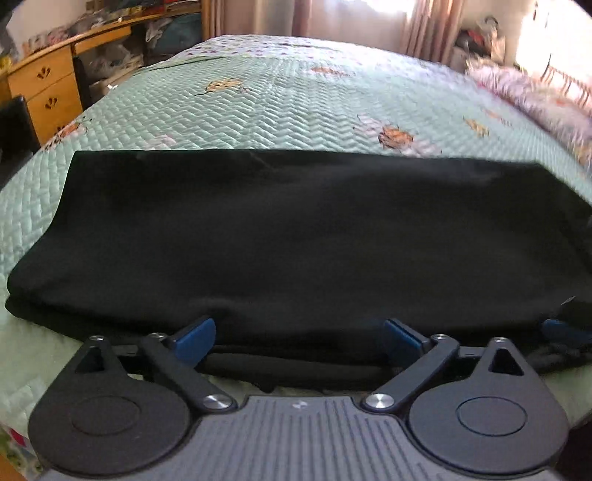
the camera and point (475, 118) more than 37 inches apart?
no
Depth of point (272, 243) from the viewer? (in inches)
Approximately 8.4 inches.
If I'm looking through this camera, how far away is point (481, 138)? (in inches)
Roughly 18.0 inches from the viewpoint.
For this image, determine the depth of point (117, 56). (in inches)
Somewhere near 49.6 inches.
